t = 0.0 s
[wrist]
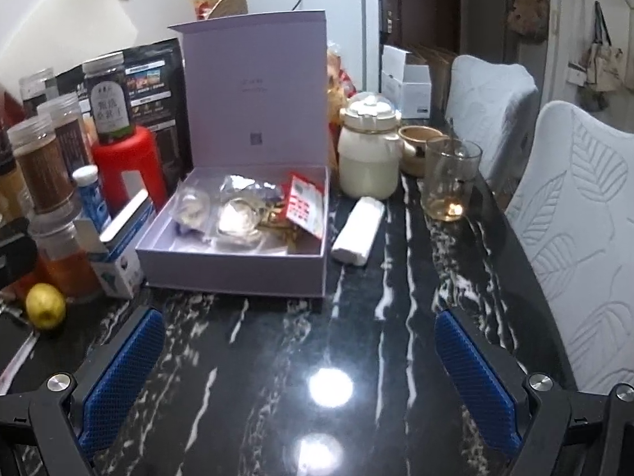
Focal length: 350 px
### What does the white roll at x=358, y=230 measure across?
About 1.8 inches.

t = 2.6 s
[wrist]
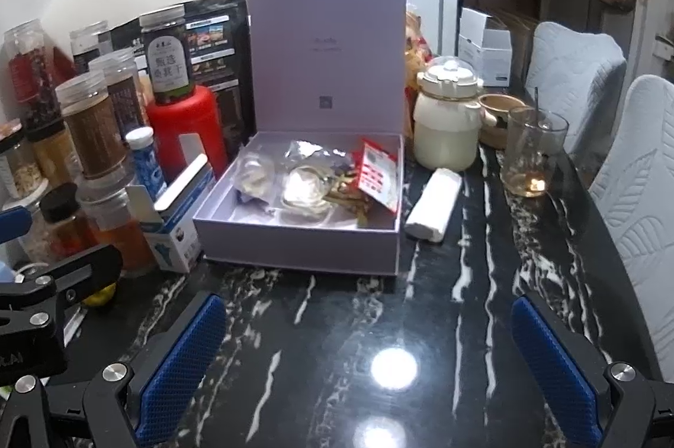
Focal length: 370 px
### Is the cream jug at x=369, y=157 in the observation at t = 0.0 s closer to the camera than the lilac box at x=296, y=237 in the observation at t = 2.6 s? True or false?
False.

